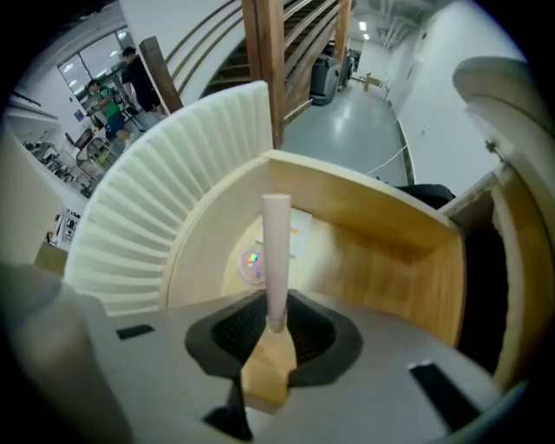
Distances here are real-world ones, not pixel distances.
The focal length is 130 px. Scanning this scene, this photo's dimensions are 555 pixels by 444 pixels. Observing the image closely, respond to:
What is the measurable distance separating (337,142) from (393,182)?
63.6 centimetres

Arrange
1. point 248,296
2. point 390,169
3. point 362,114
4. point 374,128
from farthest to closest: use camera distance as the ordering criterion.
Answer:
point 362,114 → point 374,128 → point 390,169 → point 248,296

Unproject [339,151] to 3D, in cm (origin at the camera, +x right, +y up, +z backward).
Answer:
(55.1, 66.2, -104.0)

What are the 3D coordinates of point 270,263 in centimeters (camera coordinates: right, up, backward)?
(-0.5, -2.7, -8.6)

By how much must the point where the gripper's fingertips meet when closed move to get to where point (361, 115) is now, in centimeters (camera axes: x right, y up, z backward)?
(124.9, 168.9, -133.7)

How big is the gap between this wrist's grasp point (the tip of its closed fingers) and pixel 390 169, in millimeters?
1472

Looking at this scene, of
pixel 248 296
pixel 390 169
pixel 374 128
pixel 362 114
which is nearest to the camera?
pixel 248 296

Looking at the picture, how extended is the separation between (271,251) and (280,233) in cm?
1.3

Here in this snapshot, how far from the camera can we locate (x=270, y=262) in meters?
0.09

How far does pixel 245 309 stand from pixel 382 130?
91.61 inches

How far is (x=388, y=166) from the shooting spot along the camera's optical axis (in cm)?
97.8

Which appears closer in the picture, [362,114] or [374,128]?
[374,128]

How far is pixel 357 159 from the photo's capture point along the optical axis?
3.282 ft

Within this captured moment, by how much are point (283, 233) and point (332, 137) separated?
4.855 ft

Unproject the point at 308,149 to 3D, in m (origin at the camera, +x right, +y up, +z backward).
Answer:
(0.258, 0.654, -1.044)

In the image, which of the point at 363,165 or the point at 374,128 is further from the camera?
the point at 374,128

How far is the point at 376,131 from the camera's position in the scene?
49.66 inches

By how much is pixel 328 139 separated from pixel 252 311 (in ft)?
4.81

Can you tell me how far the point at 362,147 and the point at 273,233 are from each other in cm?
152.2

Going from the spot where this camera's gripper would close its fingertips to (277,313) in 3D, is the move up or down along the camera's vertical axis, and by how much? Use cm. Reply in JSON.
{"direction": "down", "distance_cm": 2.3}

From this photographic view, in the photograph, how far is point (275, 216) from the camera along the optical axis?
80mm

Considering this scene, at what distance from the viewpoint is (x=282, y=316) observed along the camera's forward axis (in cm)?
9.9

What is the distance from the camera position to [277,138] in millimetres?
938

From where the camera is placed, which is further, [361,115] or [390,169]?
[361,115]

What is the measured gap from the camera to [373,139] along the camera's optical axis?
3.825 feet

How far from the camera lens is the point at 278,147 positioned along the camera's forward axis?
1.02 metres
